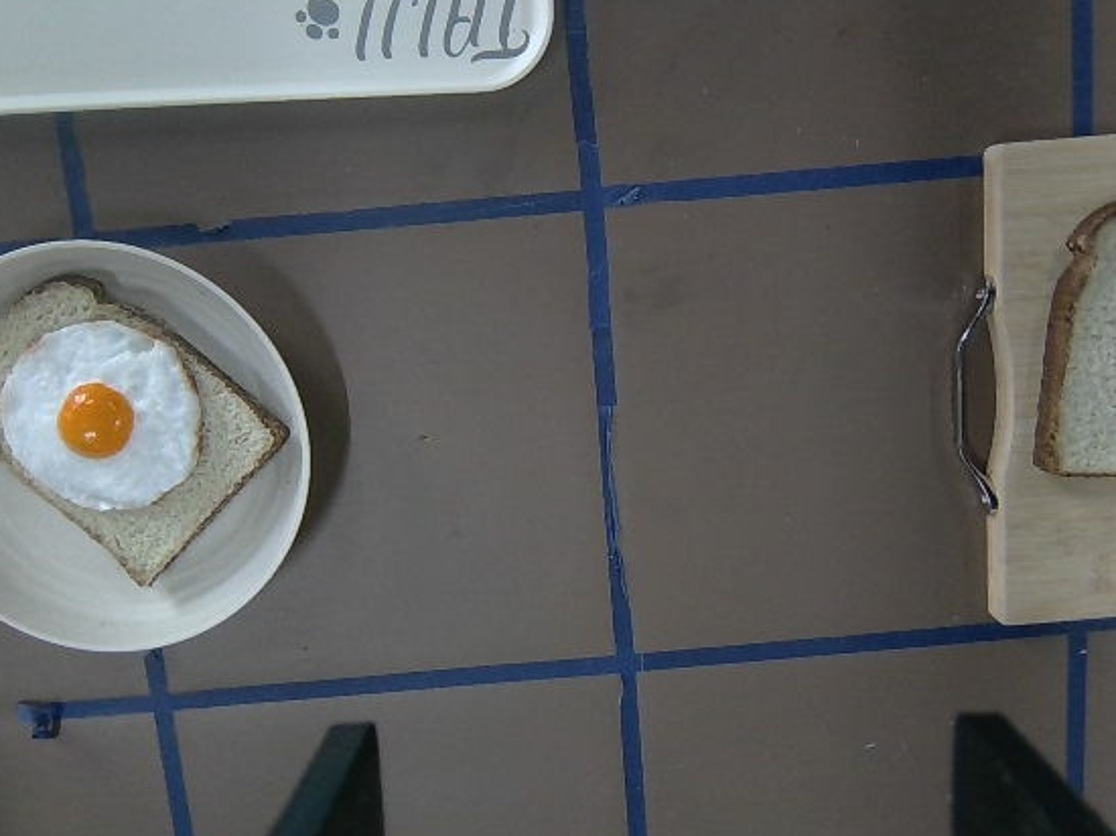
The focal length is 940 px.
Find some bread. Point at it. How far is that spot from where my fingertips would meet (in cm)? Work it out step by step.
Where the fingertips would meet: pixel (659, 739), depth ≈ 16.0 cm
Bread: pixel (242, 439), depth ≈ 45.2 cm
Forward = object depth − fingertip depth = 45.2 − 16.0 = 29.2 cm
Right of the fingertips ≈ -17.9 cm
Down from the fingertips ≈ -3.9 cm
Distance = √(forward² + right² + down²) = √(29.2² + (-17.9)² + (-3.9)²) = 34.5 cm
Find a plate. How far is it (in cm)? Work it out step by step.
Pixel: (15, 556)
Edges: (123, 246), (123, 650)
Apparent size = 650 − 246 = 404 px
True size ≈ 19.8 cm
Distance = focal length × true size / apparent size = 940 × 19.8 / 404 = 46.1 cm
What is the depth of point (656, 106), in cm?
44.8
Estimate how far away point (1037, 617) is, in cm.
47.8
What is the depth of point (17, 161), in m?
0.450
